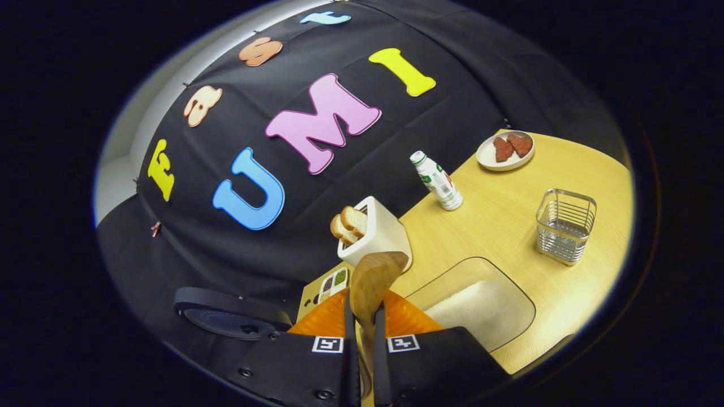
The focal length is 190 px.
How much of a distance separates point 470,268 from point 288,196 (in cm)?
64.4

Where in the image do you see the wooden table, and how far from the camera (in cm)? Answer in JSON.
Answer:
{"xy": [509, 214], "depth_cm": 30.9}

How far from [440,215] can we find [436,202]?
7.9 cm

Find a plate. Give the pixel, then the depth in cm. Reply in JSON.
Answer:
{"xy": [505, 151], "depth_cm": 40.6}

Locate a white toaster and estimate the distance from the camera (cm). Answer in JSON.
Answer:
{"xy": [376, 231], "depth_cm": 38.3}

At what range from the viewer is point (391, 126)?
1.978 feet

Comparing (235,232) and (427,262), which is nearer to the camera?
(427,262)

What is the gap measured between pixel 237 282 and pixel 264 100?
3.105 feet

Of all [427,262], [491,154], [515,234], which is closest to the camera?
[515,234]

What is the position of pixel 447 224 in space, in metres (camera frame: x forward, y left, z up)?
(0.455, -0.229, -0.050)

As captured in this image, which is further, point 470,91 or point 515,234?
point 470,91

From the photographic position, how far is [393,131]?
610 millimetres

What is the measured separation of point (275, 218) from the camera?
68.2 cm

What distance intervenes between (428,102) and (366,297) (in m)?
0.762

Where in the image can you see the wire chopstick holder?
(565, 226)

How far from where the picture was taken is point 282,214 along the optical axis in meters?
0.680

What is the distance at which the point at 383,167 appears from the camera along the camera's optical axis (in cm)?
65.5

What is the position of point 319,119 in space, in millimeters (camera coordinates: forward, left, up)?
(572, 156, 361)

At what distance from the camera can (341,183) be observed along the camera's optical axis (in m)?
0.663

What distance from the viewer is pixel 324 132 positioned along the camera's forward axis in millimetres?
592

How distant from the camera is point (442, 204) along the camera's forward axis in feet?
1.564

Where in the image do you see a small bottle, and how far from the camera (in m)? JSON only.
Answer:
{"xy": [436, 180], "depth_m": 0.414}

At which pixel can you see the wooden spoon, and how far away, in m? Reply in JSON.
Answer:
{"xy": [375, 275], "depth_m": 0.094}
